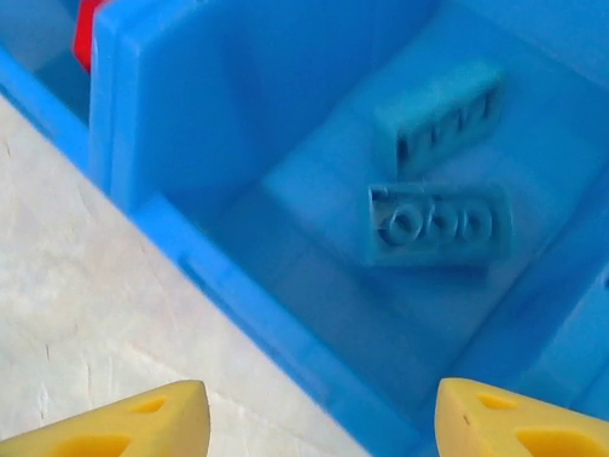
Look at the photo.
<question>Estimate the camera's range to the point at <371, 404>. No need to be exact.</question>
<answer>15 centimeters</answer>
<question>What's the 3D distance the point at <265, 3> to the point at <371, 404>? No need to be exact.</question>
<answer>14 centimeters</answer>
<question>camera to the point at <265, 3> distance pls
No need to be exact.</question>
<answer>16 centimeters</answer>
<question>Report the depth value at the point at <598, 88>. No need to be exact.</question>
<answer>25 centimeters</answer>
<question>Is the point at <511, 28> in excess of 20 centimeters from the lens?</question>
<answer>yes</answer>
